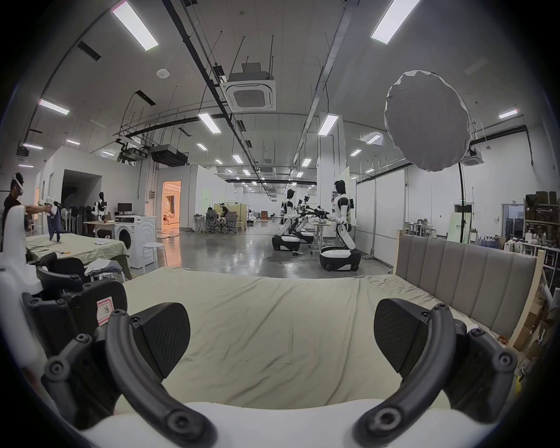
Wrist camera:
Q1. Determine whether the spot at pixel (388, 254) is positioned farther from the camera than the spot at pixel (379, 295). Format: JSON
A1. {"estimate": true}

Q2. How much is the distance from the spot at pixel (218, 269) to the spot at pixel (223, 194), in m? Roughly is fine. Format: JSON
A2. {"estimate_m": 6.4}

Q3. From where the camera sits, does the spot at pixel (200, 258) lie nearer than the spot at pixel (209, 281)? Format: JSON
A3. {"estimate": false}

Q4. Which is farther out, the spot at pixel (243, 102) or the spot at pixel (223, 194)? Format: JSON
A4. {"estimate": "spot at pixel (223, 194)"}

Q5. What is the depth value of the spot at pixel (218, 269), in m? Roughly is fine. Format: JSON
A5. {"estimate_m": 2.8}

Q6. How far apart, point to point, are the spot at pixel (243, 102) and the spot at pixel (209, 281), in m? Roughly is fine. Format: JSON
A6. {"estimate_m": 3.5}

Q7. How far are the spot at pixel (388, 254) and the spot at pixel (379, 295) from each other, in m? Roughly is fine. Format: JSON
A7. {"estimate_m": 2.5}

